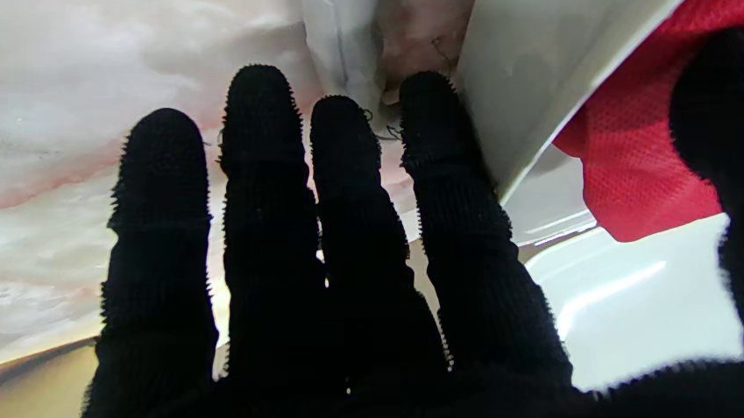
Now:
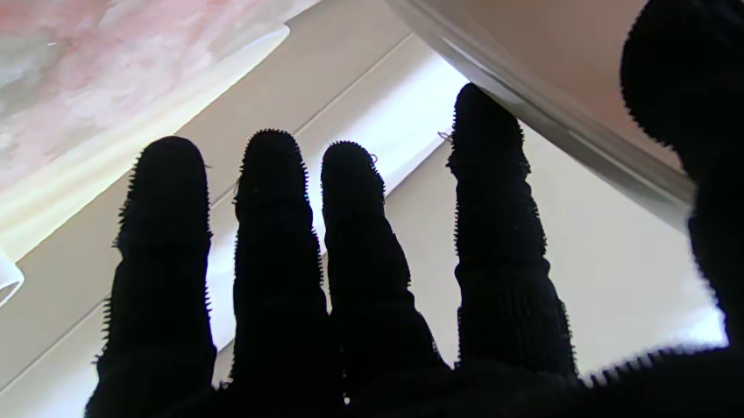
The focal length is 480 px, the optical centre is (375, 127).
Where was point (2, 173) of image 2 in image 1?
hidden
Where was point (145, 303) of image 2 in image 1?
on the gripper
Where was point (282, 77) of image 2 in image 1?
hidden
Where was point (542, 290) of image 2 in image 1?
on the gripper
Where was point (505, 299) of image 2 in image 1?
on the gripper
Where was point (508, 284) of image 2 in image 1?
on the gripper
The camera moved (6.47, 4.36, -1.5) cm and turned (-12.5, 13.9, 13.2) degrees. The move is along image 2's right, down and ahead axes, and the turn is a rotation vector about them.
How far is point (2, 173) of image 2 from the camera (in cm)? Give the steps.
In image 1: hidden, so can't triangulate
Depth by eye: about 31.6 cm
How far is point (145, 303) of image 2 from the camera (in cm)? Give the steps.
In image 1: it moves with the camera, so can't triangulate
Depth by eye: about 9.0 cm
